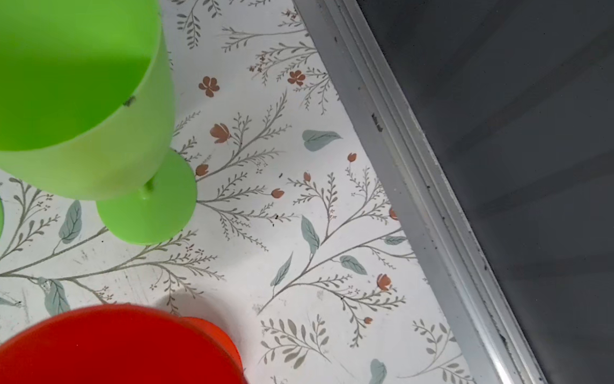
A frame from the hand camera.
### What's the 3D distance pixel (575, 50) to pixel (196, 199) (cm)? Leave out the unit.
25.7

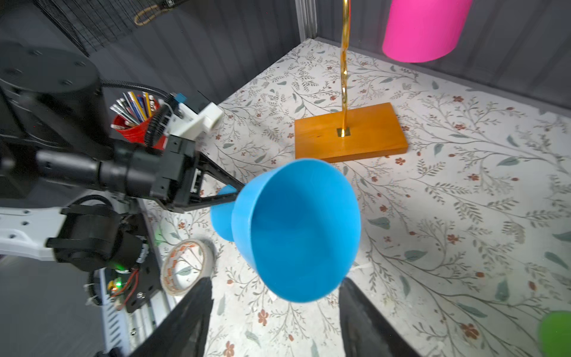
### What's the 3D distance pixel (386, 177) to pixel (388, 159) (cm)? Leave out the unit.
4.0

